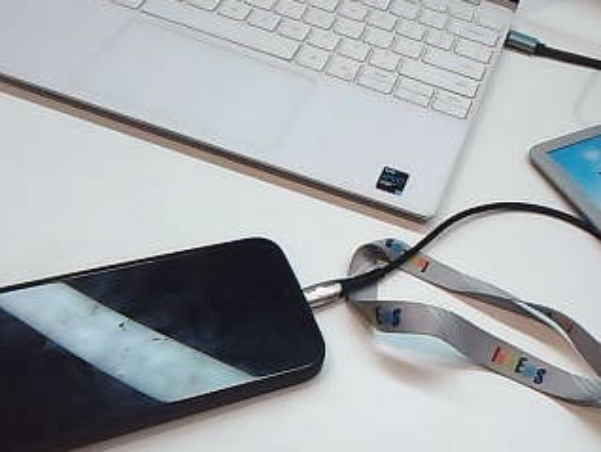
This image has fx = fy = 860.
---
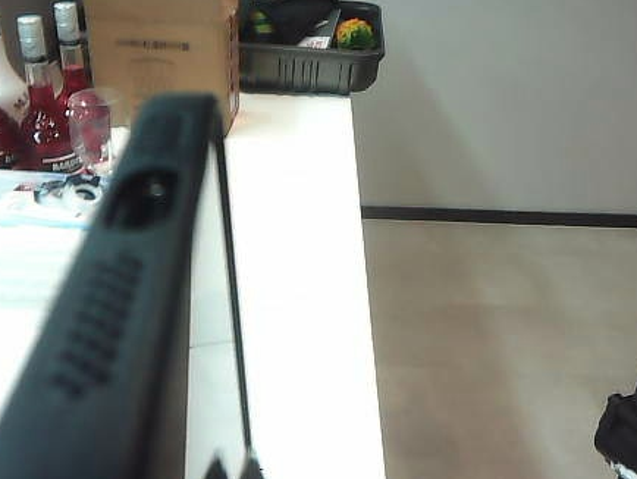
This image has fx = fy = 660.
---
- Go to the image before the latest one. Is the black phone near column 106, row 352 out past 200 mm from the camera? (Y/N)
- Y
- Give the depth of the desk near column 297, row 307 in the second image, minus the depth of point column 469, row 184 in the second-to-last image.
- 342 mm
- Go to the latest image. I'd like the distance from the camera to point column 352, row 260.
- around 909 mm
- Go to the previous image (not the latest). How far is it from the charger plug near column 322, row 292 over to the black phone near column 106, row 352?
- around 99 mm
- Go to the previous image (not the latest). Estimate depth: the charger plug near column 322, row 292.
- around 407 mm
